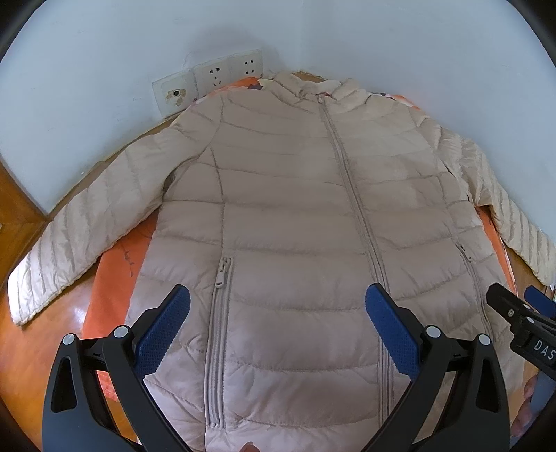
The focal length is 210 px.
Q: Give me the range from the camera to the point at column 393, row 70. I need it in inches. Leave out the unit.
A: 12.8
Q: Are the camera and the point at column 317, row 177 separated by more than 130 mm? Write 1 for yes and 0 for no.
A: 1
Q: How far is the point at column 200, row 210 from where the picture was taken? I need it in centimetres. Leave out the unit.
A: 21.2
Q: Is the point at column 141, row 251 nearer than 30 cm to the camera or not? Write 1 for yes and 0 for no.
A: 1
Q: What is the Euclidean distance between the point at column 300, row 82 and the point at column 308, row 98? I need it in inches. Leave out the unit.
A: 2.3
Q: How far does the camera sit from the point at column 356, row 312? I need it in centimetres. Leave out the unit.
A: 15.6
